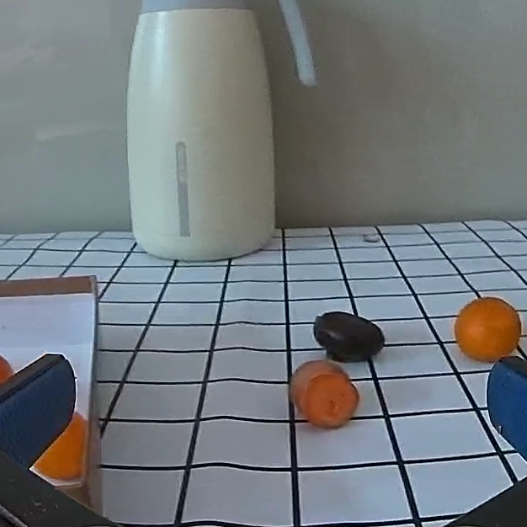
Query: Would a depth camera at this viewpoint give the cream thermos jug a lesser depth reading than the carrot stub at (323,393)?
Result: No
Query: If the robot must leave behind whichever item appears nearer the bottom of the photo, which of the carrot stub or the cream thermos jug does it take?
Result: The cream thermos jug
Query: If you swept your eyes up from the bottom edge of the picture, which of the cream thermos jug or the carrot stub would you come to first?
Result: The carrot stub
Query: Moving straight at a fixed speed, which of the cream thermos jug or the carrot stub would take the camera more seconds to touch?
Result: The cream thermos jug
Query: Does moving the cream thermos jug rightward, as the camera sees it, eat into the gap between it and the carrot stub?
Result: Yes
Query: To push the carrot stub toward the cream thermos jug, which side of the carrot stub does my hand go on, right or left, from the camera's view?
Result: Right
